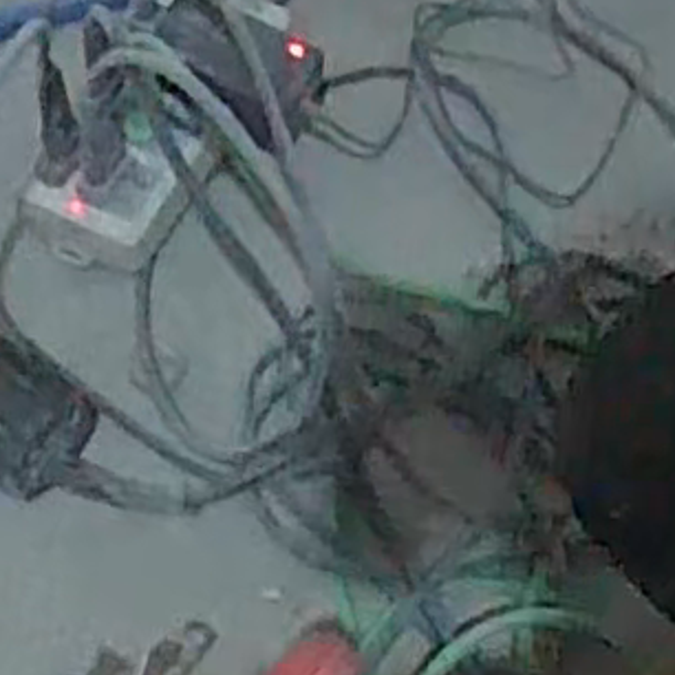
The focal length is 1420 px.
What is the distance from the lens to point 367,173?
76.3 centimetres

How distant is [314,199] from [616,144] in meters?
0.176

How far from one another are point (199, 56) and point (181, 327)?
13.9cm

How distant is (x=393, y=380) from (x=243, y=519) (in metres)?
0.102

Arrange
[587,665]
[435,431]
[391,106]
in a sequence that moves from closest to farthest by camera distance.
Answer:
[587,665], [435,431], [391,106]

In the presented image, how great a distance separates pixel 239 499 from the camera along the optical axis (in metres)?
0.676

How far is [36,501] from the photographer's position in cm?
66.7

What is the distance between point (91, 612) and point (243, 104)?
0.864 ft

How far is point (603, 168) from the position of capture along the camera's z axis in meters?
0.780

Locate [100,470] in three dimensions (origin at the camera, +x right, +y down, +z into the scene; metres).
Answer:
(-0.114, 0.064, 0.676)

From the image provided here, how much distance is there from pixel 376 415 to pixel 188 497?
0.327ft

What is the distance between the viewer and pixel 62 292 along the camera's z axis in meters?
0.710

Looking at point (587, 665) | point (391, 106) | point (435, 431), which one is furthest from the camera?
point (391, 106)

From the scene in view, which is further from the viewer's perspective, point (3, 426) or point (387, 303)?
point (387, 303)

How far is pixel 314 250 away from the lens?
72.1 cm

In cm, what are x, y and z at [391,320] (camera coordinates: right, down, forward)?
(2.7, -0.8, 71.3)

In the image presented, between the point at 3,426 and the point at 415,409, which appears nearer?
the point at 3,426

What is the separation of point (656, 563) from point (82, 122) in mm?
354

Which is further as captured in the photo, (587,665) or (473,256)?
(473,256)

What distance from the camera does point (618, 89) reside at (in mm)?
811

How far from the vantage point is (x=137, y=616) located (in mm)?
653

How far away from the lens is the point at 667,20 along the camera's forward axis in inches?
32.85

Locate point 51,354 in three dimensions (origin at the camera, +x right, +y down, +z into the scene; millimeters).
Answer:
(-143, 8, 705)
